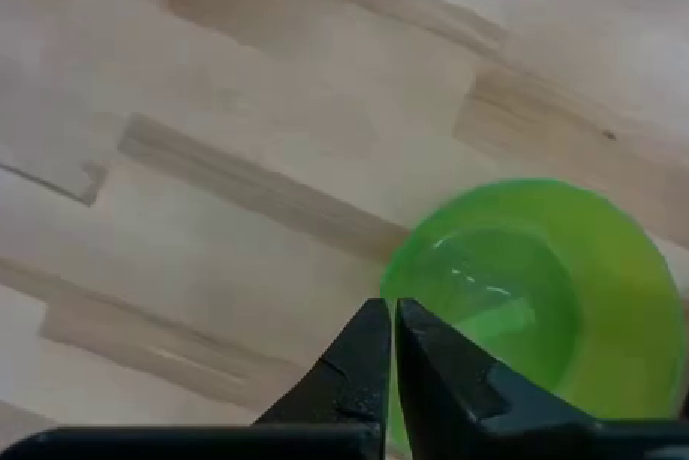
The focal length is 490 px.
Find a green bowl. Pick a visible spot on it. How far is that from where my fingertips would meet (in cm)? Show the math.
Where the fingertips would meet: at (400, 330), depth ≈ 10.9 cm
Green bowl: at (533, 267), depth ≈ 21.7 cm
Forward = object depth - fingertip depth = 21.7 - 10.9 = 10.8 cm
Right of the fingertips ≈ 7.0 cm
Down from the fingertips ≈ -0.9 cm
Total distance = √(forward² + right² + down²) = √(10.8² + 7.0² + (-0.9)²) = 12.9 cm
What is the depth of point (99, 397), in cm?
21.4
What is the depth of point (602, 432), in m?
0.04
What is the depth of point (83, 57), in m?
0.21
